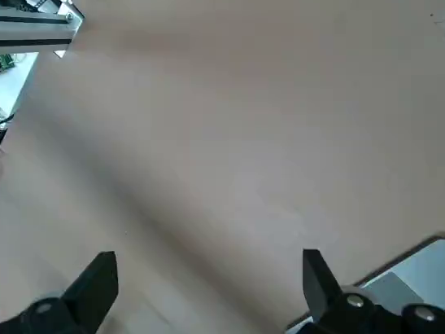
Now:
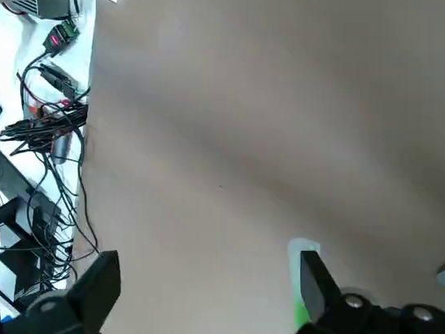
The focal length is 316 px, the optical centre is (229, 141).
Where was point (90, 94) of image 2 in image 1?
[11, 122]
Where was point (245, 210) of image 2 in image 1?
[143, 258]
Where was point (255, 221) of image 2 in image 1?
[151, 268]
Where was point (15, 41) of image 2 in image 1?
out of view
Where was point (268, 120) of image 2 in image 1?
[177, 189]
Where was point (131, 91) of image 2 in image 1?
[56, 133]
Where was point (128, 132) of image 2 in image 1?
[44, 167]
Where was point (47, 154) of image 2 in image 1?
out of view
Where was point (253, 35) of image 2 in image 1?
[177, 121]
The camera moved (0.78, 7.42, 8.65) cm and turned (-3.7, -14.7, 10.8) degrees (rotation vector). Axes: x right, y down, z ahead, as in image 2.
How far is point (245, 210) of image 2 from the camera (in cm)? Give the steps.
Match in image 1: (143, 258)
Lens distortion: small
Without the rotation = (143, 258) rotated by (3.7, 14.7, -10.8) degrees = (247, 238)
Shift in y = 238 − 210 = 28 px
Pixels from centre = 238 − 141 = 97 px
Depth = (focal length × move down − pixels from centre × move ahead) / shift = (316 × 7.42 − 97 × 8.65) / 28 = (2344.72 − 839.05) / 28 = 1505.67 / 28 = 53.8 cm
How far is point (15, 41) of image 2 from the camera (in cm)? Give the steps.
Match in image 1: out of view, so can't triangulate
Depth by eye ≈ 61.1 cm
